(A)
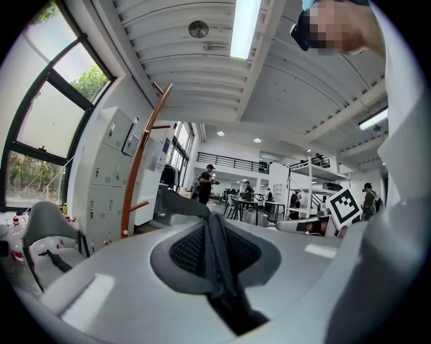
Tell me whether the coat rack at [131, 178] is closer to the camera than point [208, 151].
Yes.

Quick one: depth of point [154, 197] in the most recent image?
1.97 m.

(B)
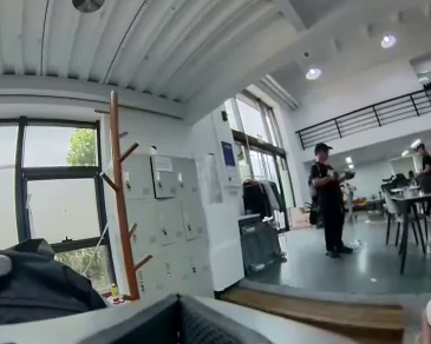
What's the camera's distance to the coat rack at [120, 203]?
0.54 m.

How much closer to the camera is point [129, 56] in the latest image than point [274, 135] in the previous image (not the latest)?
0.57 m.

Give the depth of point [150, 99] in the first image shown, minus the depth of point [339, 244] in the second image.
-0.72 m.

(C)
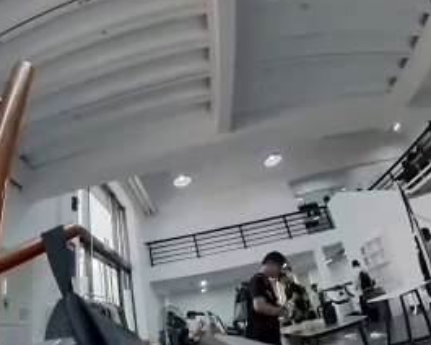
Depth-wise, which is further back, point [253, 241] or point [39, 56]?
Point [253, 241].

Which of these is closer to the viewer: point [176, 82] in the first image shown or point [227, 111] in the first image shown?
Point [176, 82] in the first image shown.

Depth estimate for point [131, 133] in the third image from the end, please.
1.11 m.

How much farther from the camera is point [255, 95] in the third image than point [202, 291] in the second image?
0.47 m.

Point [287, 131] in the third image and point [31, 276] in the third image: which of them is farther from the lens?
Point [287, 131] in the third image.

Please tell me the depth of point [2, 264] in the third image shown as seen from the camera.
0.15 m.

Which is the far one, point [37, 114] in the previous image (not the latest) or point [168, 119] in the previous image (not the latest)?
Point [168, 119] in the previous image (not the latest).

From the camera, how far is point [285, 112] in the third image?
2.30 m.

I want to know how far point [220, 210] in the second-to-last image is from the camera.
2.14 m.

